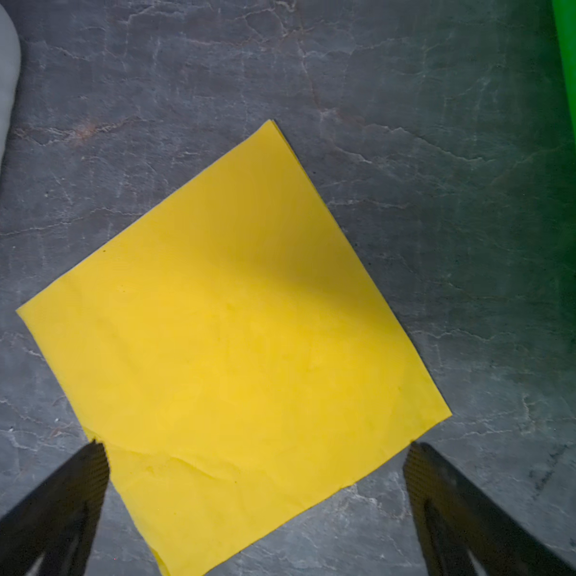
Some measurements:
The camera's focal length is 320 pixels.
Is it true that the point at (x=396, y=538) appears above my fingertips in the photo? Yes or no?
No.
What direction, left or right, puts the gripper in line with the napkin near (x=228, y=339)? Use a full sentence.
The side of the gripper that the napkin near (x=228, y=339) is on is the left.
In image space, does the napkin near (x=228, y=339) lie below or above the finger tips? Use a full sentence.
The napkin near (x=228, y=339) appears above the finger tips in the image.
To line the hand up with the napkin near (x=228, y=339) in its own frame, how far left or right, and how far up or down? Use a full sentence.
Aligning the claw with the napkin near (x=228, y=339) in the end effector's frame takes 1.4cm left and 3.6cm down.
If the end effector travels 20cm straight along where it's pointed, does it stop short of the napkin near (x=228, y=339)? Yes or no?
No.
